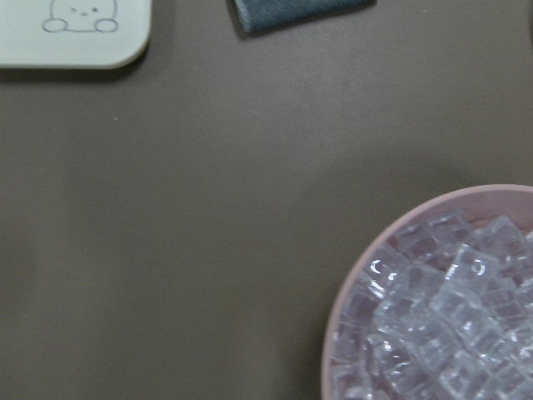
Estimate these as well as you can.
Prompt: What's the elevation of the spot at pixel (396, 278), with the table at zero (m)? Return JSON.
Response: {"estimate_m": 0.061}

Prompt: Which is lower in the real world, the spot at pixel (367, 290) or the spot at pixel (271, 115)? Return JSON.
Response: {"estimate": "spot at pixel (271, 115)"}

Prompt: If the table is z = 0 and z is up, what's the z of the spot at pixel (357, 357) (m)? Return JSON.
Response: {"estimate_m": 0.055}

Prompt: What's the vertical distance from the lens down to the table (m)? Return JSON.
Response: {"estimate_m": 0.298}

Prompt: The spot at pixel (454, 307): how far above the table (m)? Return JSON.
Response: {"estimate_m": 0.066}

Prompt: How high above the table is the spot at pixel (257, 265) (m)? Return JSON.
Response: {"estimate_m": 0.000}

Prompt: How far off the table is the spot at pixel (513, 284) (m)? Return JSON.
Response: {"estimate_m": 0.060}

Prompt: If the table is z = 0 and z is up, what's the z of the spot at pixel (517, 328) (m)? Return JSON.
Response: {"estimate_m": 0.061}

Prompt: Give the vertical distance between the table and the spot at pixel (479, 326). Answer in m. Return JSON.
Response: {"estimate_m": 0.065}

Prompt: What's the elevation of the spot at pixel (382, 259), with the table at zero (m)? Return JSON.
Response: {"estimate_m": 0.068}

